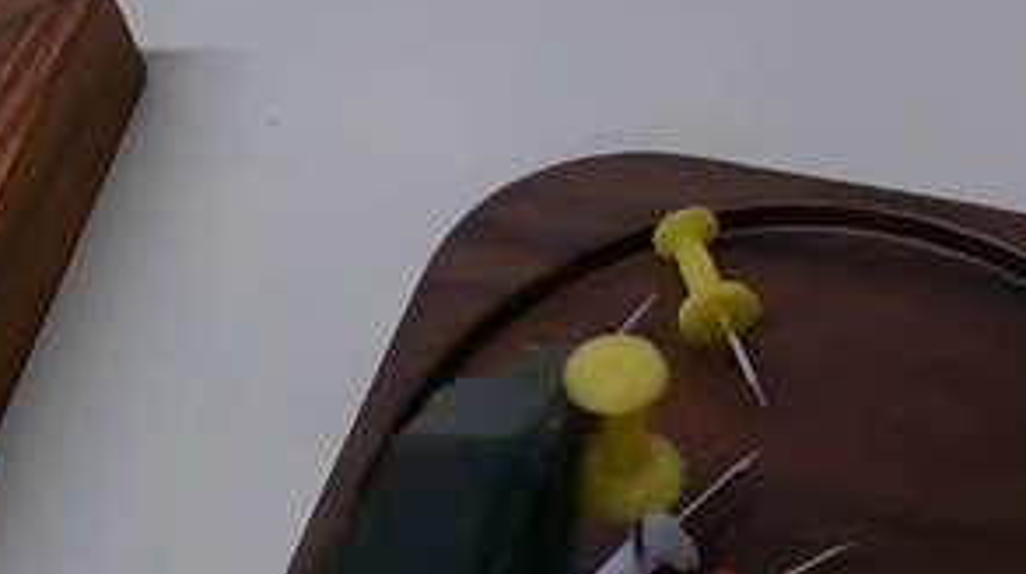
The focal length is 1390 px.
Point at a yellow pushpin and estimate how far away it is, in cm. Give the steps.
Pixel: (716, 309)
Endpoints: (669, 215), (763, 403)
Apparent size = √((763 − 669)² + (403 − 215)²) = 210 px
True size ≈ 2.2 cm
Depth = focal length × true size ÷ apparent size = 1390 × 2.2 ÷ 210 = 14.6 cm
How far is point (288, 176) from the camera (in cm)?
16.3
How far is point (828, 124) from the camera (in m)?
0.168
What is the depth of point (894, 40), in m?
0.177
